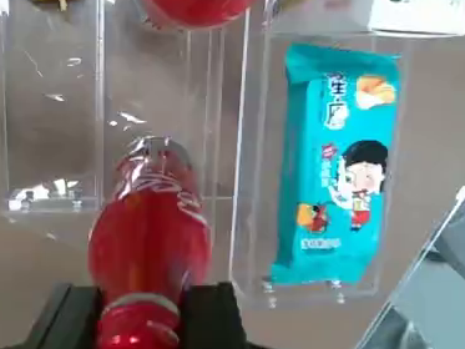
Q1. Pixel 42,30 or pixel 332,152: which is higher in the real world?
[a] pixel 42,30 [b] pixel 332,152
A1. b

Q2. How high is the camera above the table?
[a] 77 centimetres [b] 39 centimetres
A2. b

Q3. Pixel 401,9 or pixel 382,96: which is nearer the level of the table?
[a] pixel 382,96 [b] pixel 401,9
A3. a

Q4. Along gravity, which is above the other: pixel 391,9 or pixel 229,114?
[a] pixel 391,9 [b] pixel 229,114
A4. a

